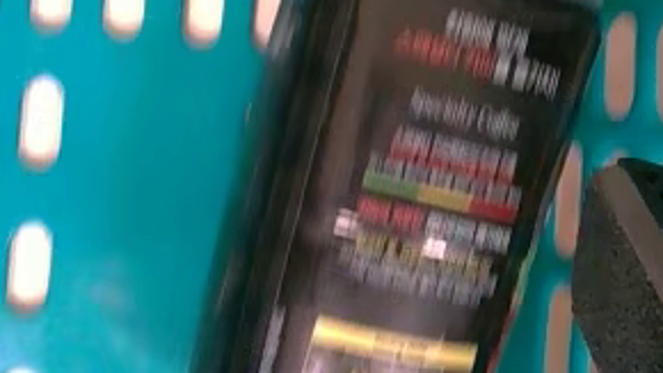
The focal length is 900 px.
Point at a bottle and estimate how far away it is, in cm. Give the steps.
Pixel: (433, 46)
Endpoints: (258, 99), (553, 189)
Span in pixels = √((553 - 258)² + (189 - 99)²) = 308 px
True span ≈ 6.4 cm
Distance = focal length × true span / span in pixels = 900 × 6.4 / 308 = 18.7 cm
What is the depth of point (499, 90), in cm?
17.4
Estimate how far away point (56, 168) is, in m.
0.228
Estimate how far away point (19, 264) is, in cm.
22.7
